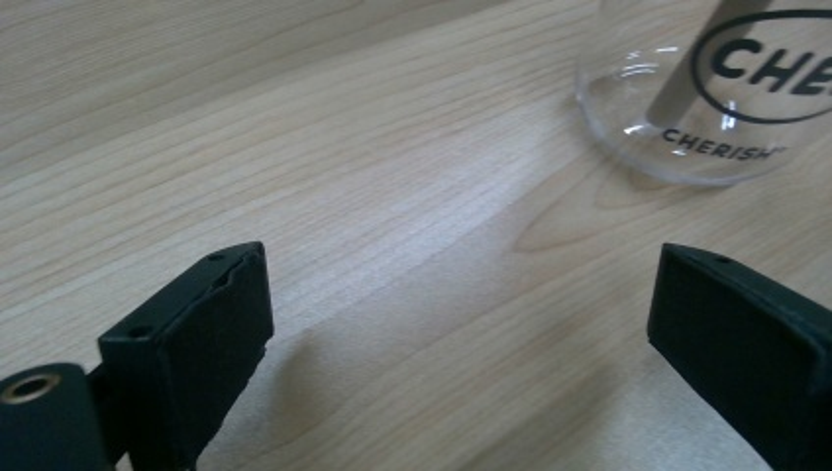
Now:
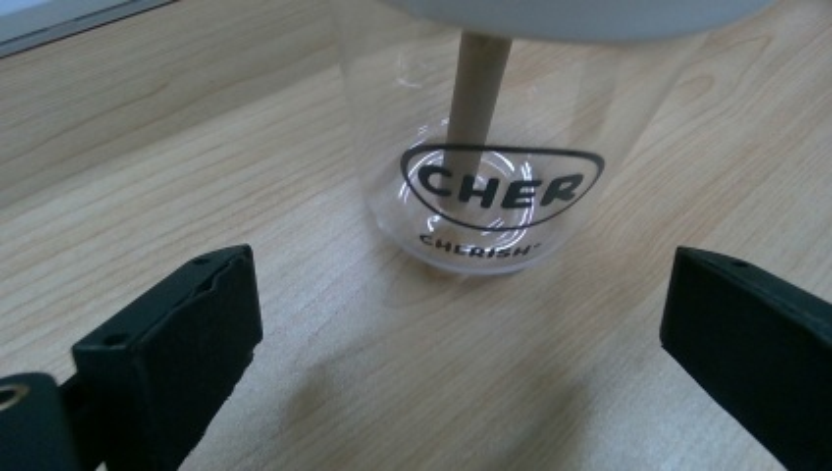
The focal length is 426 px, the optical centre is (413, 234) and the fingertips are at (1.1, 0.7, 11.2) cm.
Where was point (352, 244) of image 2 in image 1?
[556, 152]
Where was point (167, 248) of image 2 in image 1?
[381, 138]
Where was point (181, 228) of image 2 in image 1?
[396, 122]
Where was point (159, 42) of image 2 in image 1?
out of view
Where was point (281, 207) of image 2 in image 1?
[486, 113]
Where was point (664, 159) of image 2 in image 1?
out of view
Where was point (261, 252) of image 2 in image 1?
[473, 149]
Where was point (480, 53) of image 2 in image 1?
out of view
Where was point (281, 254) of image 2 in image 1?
[492, 152]
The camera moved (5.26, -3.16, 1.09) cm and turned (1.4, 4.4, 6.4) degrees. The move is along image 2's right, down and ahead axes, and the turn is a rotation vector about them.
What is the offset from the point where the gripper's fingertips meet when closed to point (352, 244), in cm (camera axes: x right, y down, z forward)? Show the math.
Match in image 1: (556, 152)
Lens distortion: small
Corrected for the turn = (556, 152) rotated by (-1.4, -4.4, -6.4) degrees = (511, 151)
Disparity in x = 511 - 352 = 159 px
Pixels from centre = 511 - 413 = 98 px
Depth = (focal length · move right - pixels from centre · move ahead) / disparity = (426 · 5.26 - 98 · 1.09) / 159 = (2240.76 - 106.82) / 159 = 2133.94 / 159 = 13.4 cm
Right of the camera = (x - centre x) · depth / focal length = (352 - 413) · 13.4 / 426 = -1.9 cm
Down from the camera = (y - centre y) · depth / focal length = (244 - 234) · 13.4 / 426 = 0.3 cm
Offset = (right, down, depth) - fingertips = (-1.9, 0.3, 13.4) - (1.1, 0.7, 11.2) = (-3.0, -0.4, 2.2) cm
Would closing now pinch that exact spot? no
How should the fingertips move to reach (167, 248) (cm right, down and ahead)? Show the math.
Match in image 1: (381, 138)
Lens distortion: small
Corrected for the turn = (381, 138) rotated by (-1.4, -4.4, -6.4) degrees = (338, 154)
Disparity in x = 338 - 167 = 171 px
Pixels from centre = 338 - 413 = -75 px
Depth = (focal length · move right - pixels from centre · move ahead) / disparity = (426 · 5.26 - (-75) · 1.09) / 171 = (2240.76 - (-81.75)) / 171 = 2322.51 / 171 = 13.6 cm
Right of the camera = (x - centre x) · depth / focal length = (167 - 413) · 13.6 / 426 = -7.9 cm
Down from the camera = (y - centre y) · depth / focal length = (248 - 234) · 13.6 / 426 = 0.4 cm
Offset = (right, down, depth) - fingertips = (-7.9, 0.4, 13.6) - (1.1, 0.7, 11.2) = (-9.0, -0.3, 2.4) cm
Would closing now pinch that exact spot? no
